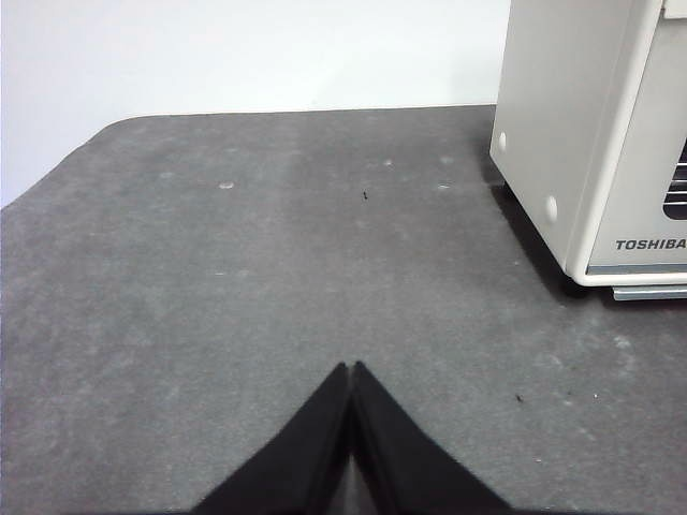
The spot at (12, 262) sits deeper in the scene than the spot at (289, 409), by 129 millimetres.
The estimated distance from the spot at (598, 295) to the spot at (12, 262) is 445 millimetres.
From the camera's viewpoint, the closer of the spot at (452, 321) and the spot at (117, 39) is the spot at (452, 321).
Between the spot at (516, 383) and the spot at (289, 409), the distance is 126 millimetres.
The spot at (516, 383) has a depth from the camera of 273 millimetres.
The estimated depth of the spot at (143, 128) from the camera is 665 millimetres.
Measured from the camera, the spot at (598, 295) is 336 millimetres away.
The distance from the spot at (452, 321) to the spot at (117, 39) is 604 millimetres.
